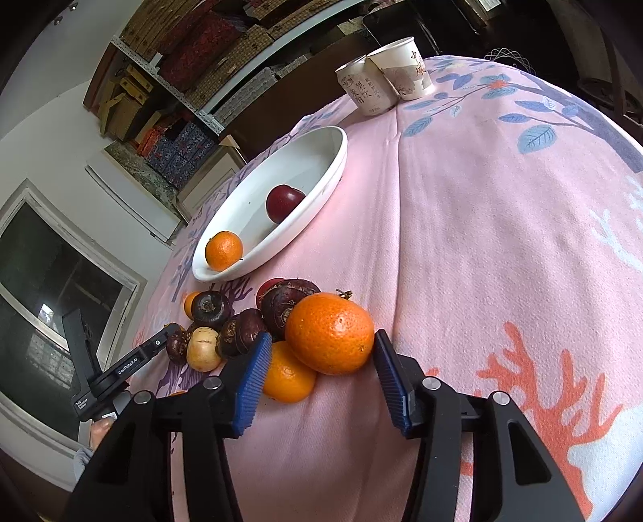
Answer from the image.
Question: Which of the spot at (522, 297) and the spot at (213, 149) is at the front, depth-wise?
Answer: spot at (522, 297)

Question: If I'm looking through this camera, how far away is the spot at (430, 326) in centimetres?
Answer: 11.1

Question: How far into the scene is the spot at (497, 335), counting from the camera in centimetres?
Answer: 8.6

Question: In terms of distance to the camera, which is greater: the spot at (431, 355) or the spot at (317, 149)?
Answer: spot at (317, 149)

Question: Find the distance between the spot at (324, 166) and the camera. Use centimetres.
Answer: 28.3

